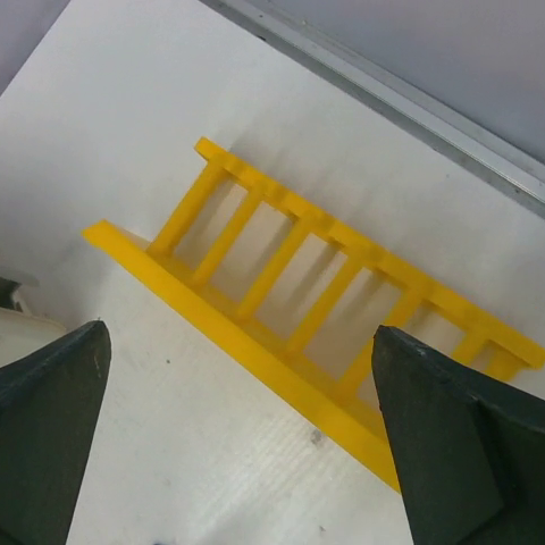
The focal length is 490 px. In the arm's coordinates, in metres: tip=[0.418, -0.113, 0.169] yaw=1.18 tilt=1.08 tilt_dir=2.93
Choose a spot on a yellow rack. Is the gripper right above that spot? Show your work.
Yellow rack: pixel (321, 396)
Spot straight below the gripper: (329, 345)
Offset right in the image ≈ 0.009 m
Offset up in the image ≈ -0.024 m
Image right, in the arm's axes = (cos(yaw), sin(yaw)) = (cos(1.18), sin(1.18)) = (0.381, 0.925)
Image up, in the arm's axes = (-sin(yaw), cos(yaw)) = (-0.925, 0.381)
Move = offset right · image right + offset up · image up = 0.009 · (0.381, 0.925) + (-0.024) · (-0.925, 0.381) = (0.026, -0.001) m
New position = tip + move = (0.418, -0.113) + (0.026, -0.001) = (0.444, -0.114) m
Distance to move = √(0.026² + (-0.001)²) = 0.026 m
Lined up (within 0.02 m)? 0.026 ≥ 0.02, so no
